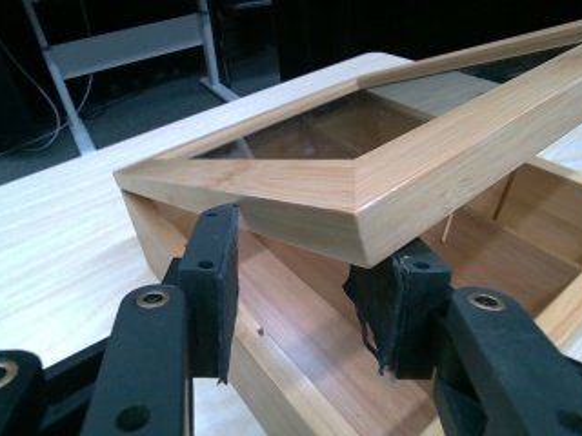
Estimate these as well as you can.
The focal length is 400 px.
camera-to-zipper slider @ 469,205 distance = Not in the image
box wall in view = True
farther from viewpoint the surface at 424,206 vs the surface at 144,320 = The surface at 424,206
